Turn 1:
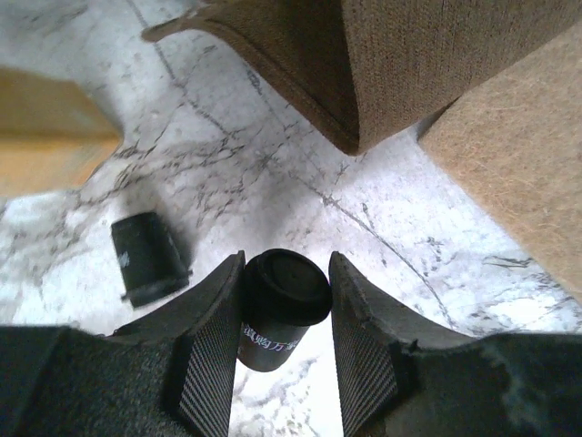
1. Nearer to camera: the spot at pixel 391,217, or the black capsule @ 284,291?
the black capsule @ 284,291
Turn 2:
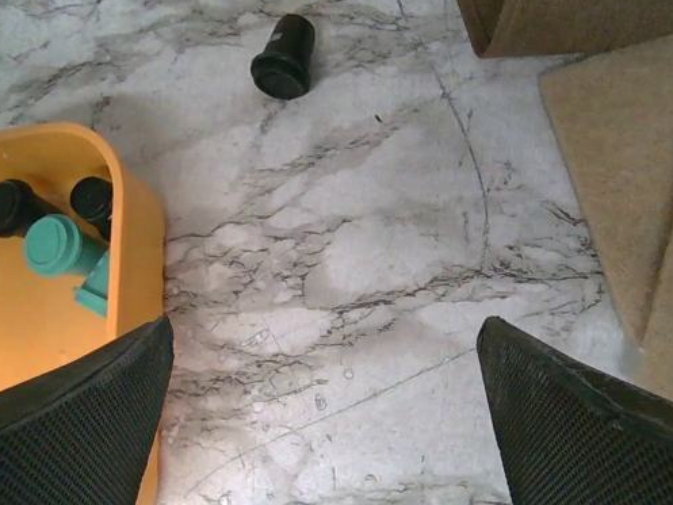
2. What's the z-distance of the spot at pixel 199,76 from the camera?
35.3 centimeters
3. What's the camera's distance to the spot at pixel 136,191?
28.6 centimeters
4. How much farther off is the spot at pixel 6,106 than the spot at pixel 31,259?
8.8 centimeters
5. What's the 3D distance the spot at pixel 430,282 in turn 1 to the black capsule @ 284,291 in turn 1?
9.3 centimeters
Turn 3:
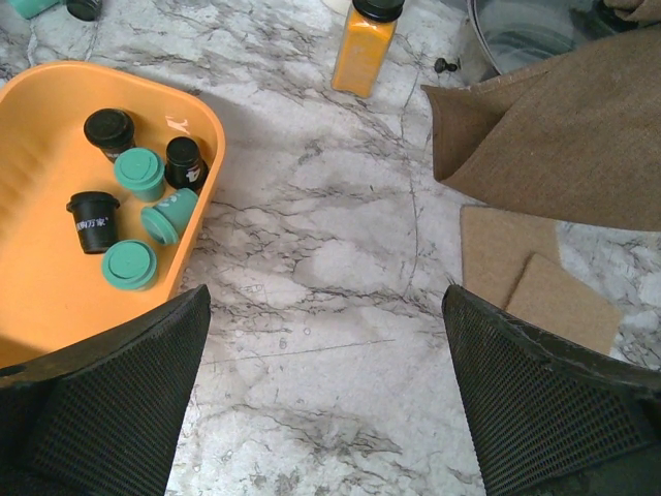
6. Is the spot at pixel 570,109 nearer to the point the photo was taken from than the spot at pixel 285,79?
yep
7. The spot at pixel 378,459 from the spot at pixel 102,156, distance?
33.8 centimeters
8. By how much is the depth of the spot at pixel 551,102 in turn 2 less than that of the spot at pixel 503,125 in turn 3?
6.3 centimeters
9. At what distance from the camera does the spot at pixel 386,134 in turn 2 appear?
31.3 centimeters
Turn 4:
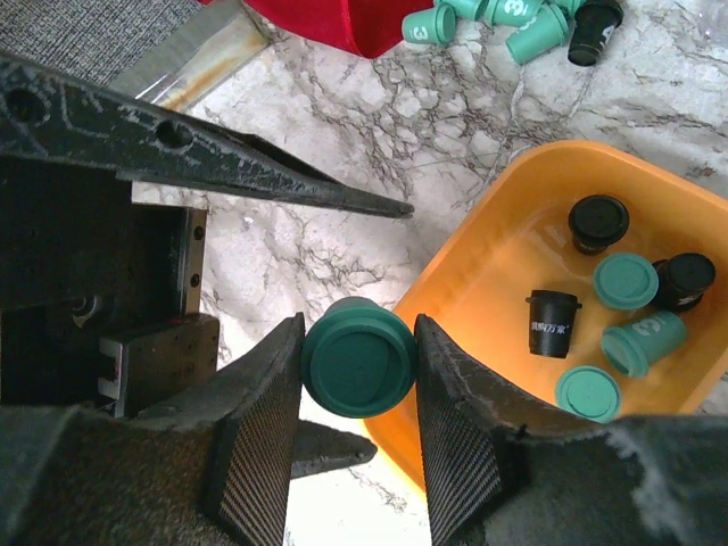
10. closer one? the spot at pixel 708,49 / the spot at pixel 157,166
the spot at pixel 157,166
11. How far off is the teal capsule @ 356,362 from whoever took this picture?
13.5 centimeters
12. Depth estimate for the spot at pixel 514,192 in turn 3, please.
37.5 centimeters
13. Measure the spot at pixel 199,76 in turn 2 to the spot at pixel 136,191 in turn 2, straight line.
10.8 centimeters
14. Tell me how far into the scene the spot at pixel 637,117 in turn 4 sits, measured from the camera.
34.3 centimeters
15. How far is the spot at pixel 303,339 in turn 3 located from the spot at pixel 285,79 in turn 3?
25.9 centimeters
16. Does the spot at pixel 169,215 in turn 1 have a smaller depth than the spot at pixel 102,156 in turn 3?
yep
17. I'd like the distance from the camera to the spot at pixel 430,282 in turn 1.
18.3 centimeters
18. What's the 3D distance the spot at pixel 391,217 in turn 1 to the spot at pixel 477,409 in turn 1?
15.0 centimeters
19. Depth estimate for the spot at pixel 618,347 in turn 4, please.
27.7 centimeters
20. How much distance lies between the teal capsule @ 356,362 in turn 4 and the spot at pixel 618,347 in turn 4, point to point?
21.4 centimeters
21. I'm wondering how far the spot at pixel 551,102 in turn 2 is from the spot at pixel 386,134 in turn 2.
9.1 centimeters
